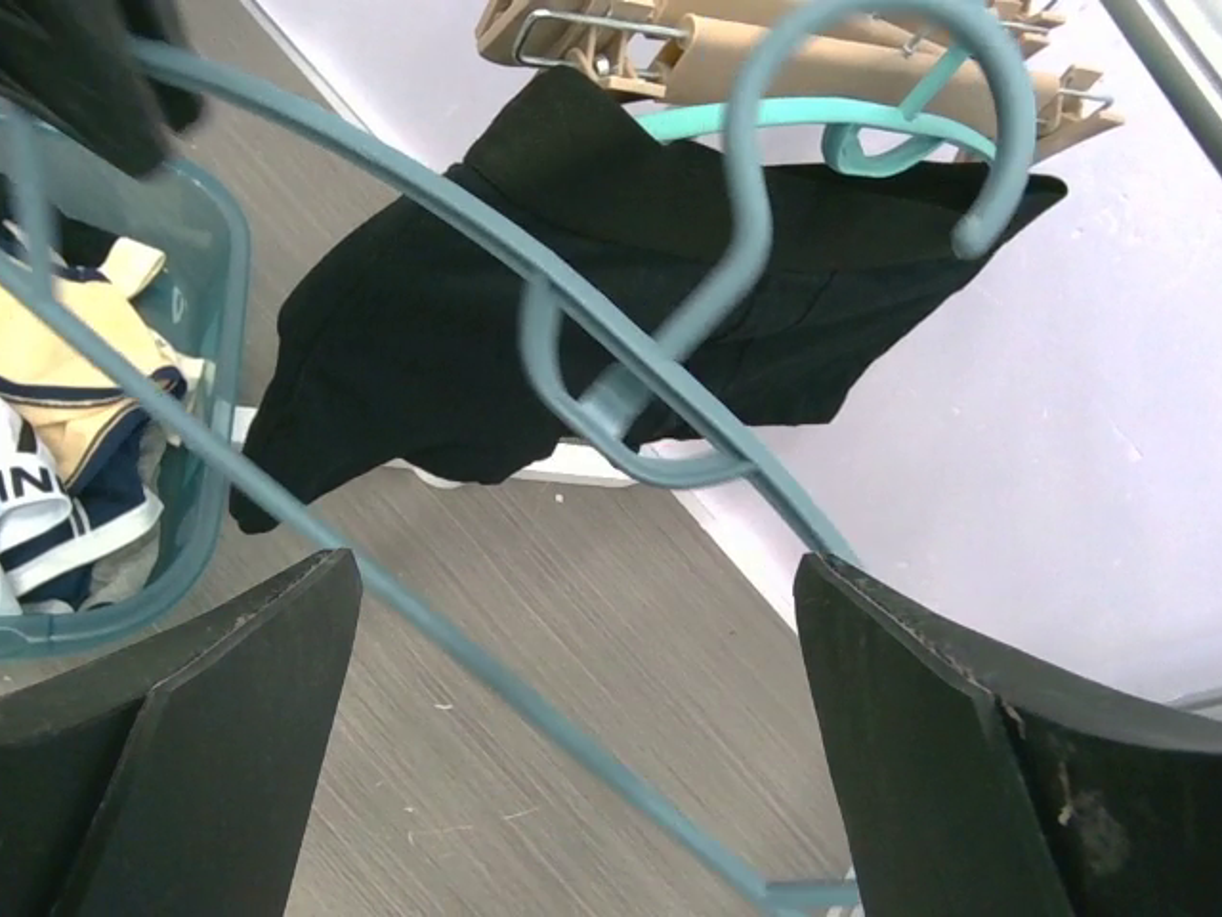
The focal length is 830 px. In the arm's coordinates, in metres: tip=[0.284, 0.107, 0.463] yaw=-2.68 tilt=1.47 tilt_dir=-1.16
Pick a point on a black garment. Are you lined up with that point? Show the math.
Black garment: at (398, 383)
Spot straight below the gripper: (205, 874)
Gap right in the image ≈ -0.012 m, ignoring height (the point only appears right of the landing spot because of the viewpoint)
Gap up in the image ≈ 0.115 m
Image right, in the arm's axes = (cos(yaw), sin(yaw)) = (cos(-2.68), sin(-2.68)) = (-0.895, -0.445)
Image up, in the arm's axes = (-sin(yaw), cos(yaw)) = (0.445, -0.895)
Move = gap right * image right + gap up * image up = -0.012 * (-0.895, -0.445) + 0.115 * (0.445, -0.895) = (0.062, -0.098) m
New position = tip + move = (0.284, 0.107) + (0.062, -0.098) = (0.346, 0.009) m
Distance to move = sqrt(0.062^2 + (-0.098)^2) = 0.116 m
Lined up (within 0.02 m)? 0.116 >= 0.02, so no
